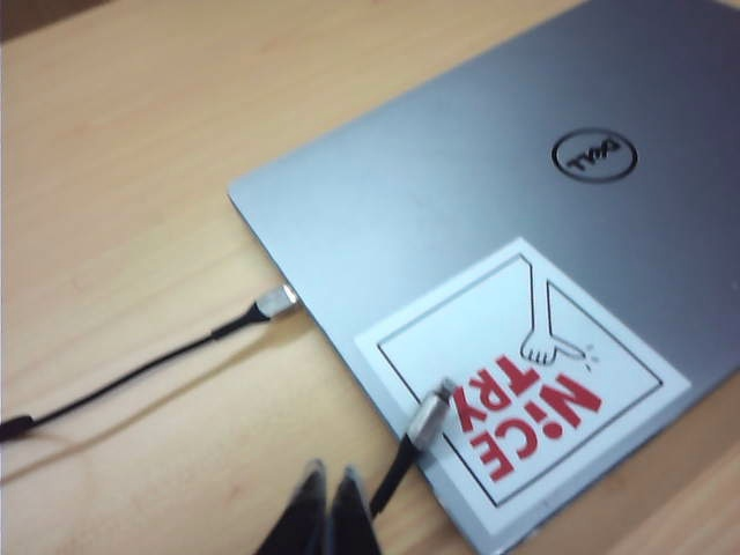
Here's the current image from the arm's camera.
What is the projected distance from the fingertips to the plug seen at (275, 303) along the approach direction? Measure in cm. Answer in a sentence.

Ignoring sideways offset, the plug seen at (275, 303) is ahead of the fingertips along the tool axis by 14.6 cm.

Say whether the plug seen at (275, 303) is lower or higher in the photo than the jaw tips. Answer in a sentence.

The plug seen at (275, 303) is higher in the photo.

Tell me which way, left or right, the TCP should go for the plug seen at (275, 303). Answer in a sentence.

Horizontally, the plug seen at (275, 303) is offset from the gripper to the left.

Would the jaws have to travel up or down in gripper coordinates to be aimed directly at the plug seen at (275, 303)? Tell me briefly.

The gripper should go down.

